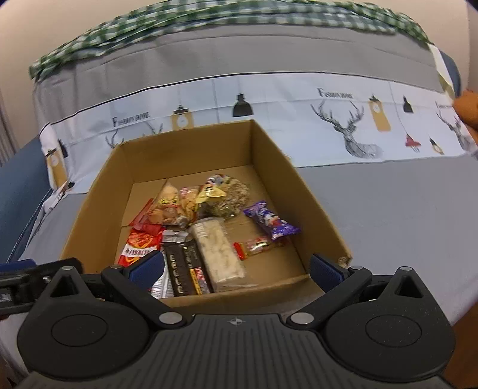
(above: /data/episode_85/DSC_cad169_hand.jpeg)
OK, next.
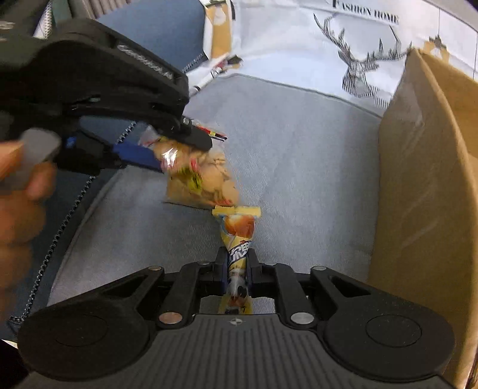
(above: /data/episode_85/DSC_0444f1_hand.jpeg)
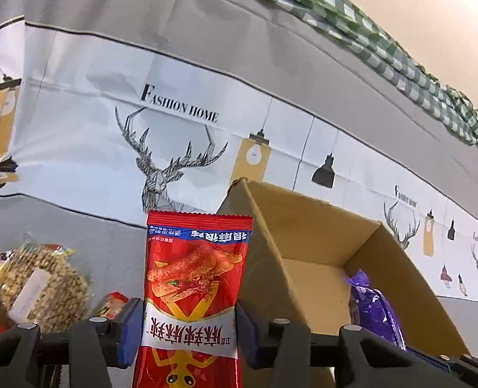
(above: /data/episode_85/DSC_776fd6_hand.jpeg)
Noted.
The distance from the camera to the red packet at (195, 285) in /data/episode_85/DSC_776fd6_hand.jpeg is 150 mm.
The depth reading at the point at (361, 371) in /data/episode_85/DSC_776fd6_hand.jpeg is 67 mm.
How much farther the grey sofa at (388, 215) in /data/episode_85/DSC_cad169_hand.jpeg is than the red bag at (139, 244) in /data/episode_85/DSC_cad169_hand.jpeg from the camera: 52 mm.
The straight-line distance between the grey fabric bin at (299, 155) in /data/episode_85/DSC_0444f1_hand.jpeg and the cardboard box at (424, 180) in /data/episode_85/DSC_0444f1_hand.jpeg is 136 mm.
